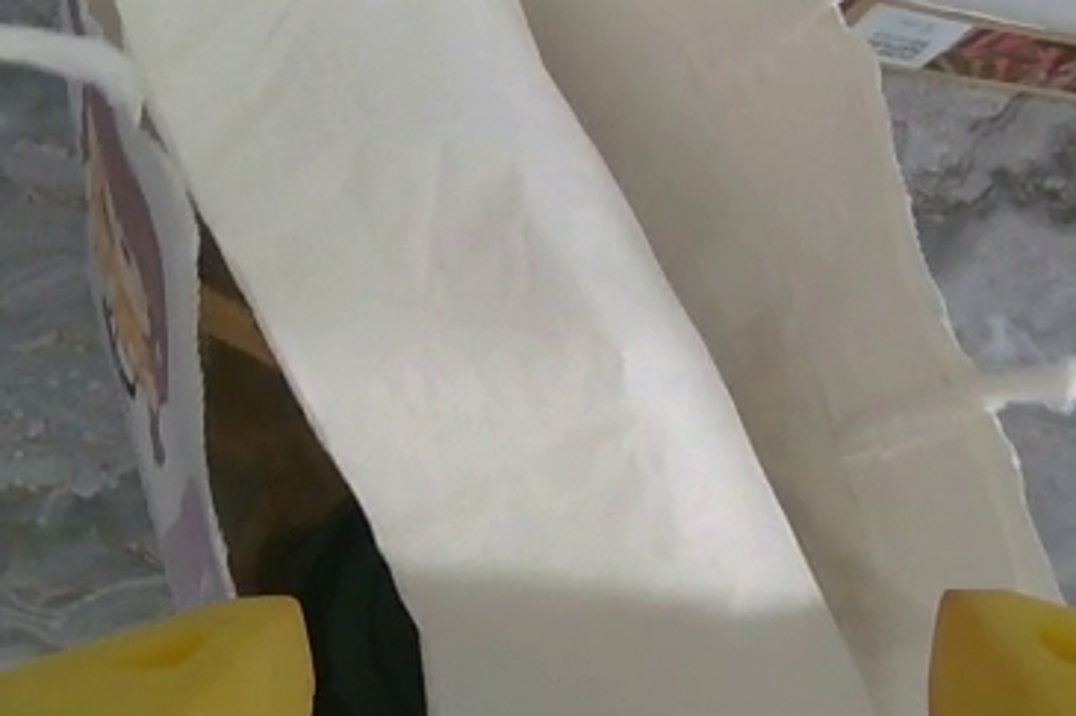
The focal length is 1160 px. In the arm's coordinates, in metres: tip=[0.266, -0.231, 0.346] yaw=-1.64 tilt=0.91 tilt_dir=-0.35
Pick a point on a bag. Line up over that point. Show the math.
Bag: at (706, 78)
Going straight down, the gripper lands at: (272, 713)
Offset right in the image ≈ 0.053 m
Offset up in the image ≈ 0.118 m
Image right, in the arm's axes = (cos(yaw), sin(yaw)) = (cos(-1.64), sin(-1.64)) = (-0.069, -0.998)
Image up, in the arm's axes = (-sin(yaw), cos(yaw)) = (0.998, -0.069)
Move = offset right · image right + offset up · image up = 0.053 · (-0.069, -0.998) + 0.118 · (0.998, -0.069) = (0.114, -0.061) m
Goal = tip + move = (0.266, -0.231) + (0.114, -0.061) = (0.380, -0.292) m
Length of the move = √(0.114² + (-0.061)²) = 0.129 m
Lined up already (within 0.02 m)? 0.129 ≥ 0.02, so no
